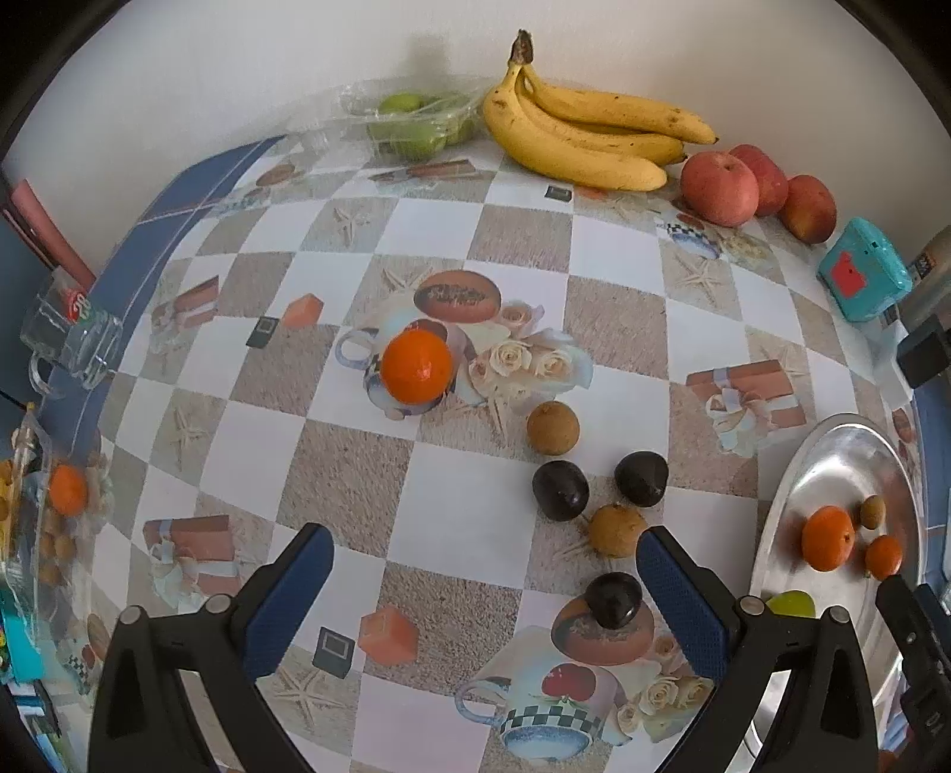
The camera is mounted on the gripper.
For a two-finger grasp, how wide is the orange at (x=417, y=358)? About 3.5 cm.
Tell me the distance from the camera to the orange at (x=417, y=358). About 16.6 cm.
Give your best guess for how wide the brown round fruit at (x=553, y=422) is. About 2.5 cm.
How far does the camera sit from the brown round fruit at (x=553, y=422)? About 16.4 cm.
Next, the distance between the orange at (x=417, y=358) and the brown round fruit at (x=553, y=422). About 6.9 cm.
